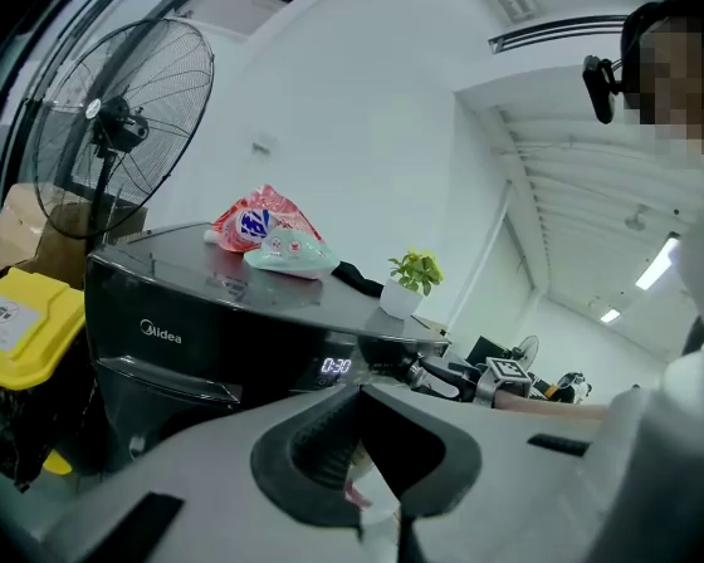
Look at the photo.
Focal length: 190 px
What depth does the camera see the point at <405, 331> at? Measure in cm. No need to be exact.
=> 33 cm.
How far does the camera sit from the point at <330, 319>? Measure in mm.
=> 231 mm.
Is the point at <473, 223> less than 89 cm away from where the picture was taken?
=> No.
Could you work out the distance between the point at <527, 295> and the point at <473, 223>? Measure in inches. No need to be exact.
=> 139 in.
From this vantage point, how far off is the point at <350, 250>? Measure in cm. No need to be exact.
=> 107 cm.
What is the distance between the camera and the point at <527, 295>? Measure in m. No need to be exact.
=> 3.37 m.
